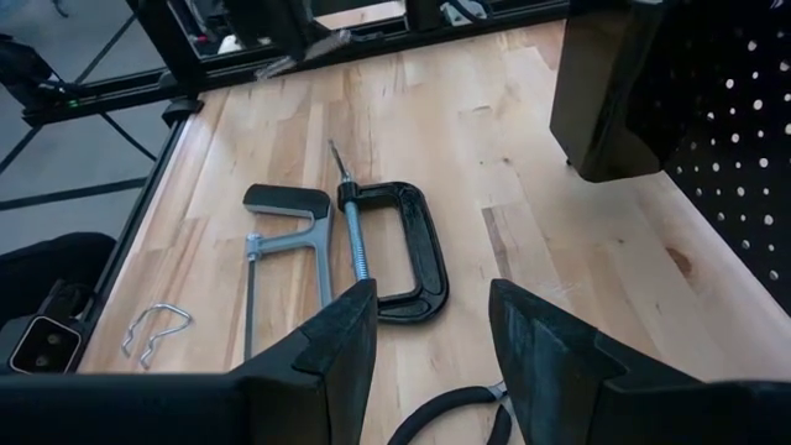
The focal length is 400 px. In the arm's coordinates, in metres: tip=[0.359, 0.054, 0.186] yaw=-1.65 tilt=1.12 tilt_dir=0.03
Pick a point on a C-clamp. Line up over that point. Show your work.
C-clamp: at (396, 241)
Going straight down, the gripper lands: below the image
Offset right in the image ≈ -0.052 m
Offset up in the image ≈ 0.175 m
Image right, in the arm's axes = (cos(yaw), sin(yaw)) = (cos(-1.65), sin(-1.65)) = (-0.079, -0.997)
Image up, in the arm's axes = (-sin(yaw), cos(yaw)) = (0.997, -0.079)
Move = offset right × image right + offset up × image up = -0.052 × (-0.079, -0.997) + 0.175 × (0.997, -0.079) = (0.179, 0.038) m
Target = tip + move = (0.359, 0.054) + (0.179, 0.038) = (0.538, 0.092) m
Distance to move = √(0.179² + 0.038²) = 0.183 m
Already lined up (within 0.02 m)? 0.183 ≥ 0.02, so no
